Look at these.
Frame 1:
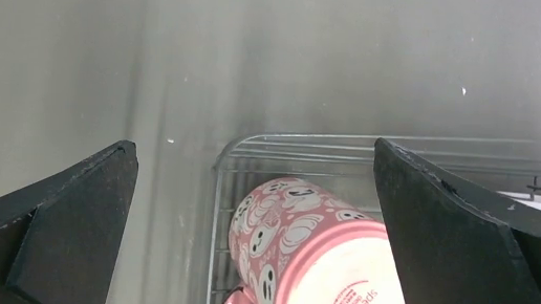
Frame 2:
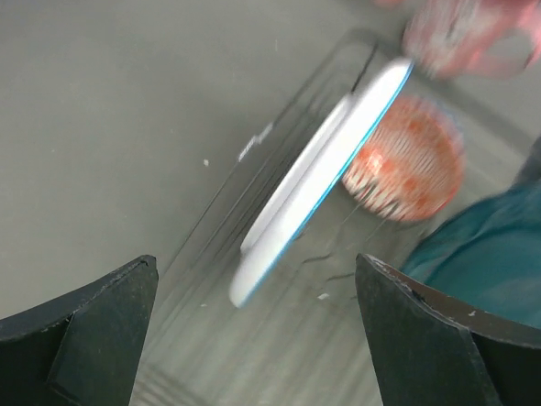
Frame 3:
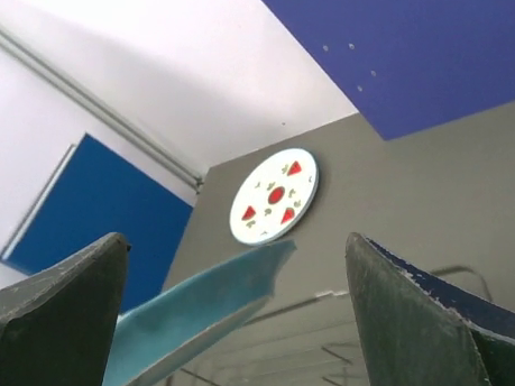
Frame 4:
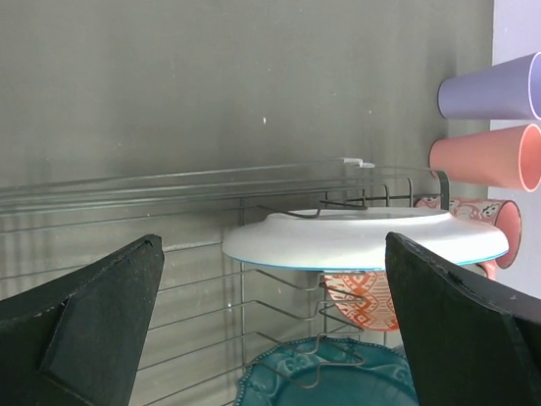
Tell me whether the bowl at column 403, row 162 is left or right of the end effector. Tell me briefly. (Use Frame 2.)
My answer: right.

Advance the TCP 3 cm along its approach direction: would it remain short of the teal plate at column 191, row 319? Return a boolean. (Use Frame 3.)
False

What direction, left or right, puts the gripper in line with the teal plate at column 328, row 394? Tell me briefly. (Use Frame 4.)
right

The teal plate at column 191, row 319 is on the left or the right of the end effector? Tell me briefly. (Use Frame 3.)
Left.

